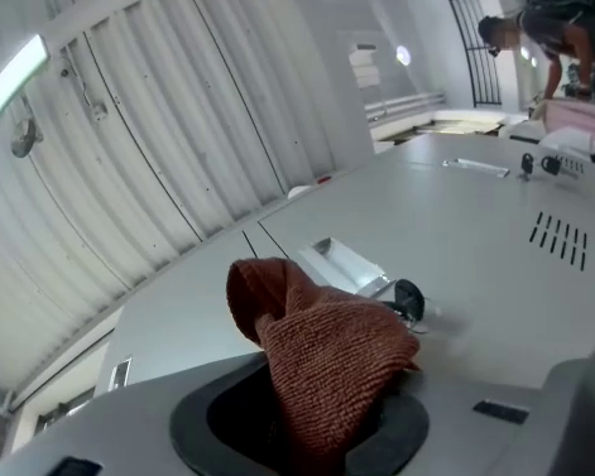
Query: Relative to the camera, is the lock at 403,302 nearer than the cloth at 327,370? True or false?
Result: False.
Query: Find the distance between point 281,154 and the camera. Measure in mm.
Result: 1356 mm.
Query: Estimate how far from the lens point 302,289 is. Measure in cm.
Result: 9.3 cm.
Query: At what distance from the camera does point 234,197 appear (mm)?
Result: 1309 mm.
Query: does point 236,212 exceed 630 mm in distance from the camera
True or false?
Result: True.
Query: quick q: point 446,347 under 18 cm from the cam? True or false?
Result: True.
